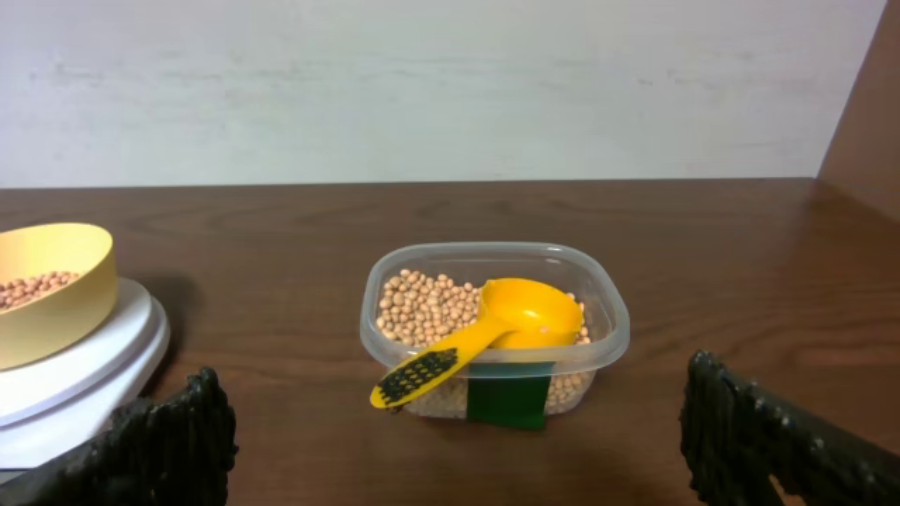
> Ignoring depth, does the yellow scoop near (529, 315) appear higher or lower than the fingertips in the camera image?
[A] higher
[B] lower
A
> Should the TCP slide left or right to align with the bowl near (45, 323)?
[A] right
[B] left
B
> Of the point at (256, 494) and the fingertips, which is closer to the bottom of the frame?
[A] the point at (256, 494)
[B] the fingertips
A
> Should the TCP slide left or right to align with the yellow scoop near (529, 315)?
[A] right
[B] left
A
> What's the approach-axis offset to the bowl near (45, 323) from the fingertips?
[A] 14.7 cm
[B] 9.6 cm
A
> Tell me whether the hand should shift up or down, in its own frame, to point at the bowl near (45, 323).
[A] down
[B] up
A
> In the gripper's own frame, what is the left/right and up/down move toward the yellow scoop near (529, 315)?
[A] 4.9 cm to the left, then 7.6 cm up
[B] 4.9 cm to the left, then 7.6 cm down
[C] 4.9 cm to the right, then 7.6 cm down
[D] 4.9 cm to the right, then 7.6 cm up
C
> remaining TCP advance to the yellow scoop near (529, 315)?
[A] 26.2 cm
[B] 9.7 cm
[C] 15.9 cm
C
